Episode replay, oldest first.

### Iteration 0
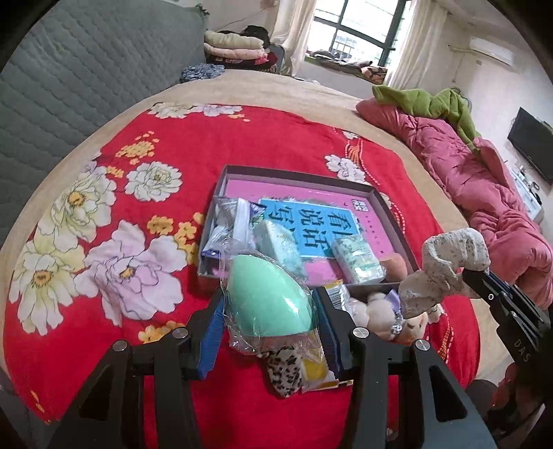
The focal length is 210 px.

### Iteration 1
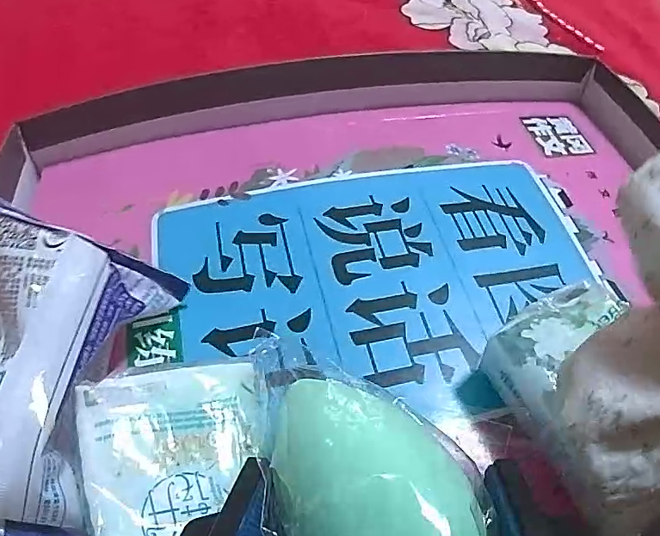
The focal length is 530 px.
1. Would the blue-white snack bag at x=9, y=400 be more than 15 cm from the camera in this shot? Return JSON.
{"value": false}
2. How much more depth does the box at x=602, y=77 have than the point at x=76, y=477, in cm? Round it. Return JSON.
{"value_cm": 13}
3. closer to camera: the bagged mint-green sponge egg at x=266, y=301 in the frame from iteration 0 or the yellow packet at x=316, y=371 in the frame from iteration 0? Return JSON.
{"value": "bagged mint-green sponge egg"}
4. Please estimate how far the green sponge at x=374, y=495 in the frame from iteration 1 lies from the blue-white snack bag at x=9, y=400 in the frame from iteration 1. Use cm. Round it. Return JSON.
{"value_cm": 9}
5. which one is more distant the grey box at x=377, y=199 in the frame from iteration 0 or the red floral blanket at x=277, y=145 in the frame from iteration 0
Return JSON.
{"value": "red floral blanket"}
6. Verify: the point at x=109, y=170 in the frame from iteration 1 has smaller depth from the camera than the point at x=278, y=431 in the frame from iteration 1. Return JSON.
{"value": false}
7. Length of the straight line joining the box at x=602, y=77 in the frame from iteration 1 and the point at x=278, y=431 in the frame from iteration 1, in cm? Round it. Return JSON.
{"value_cm": 26}
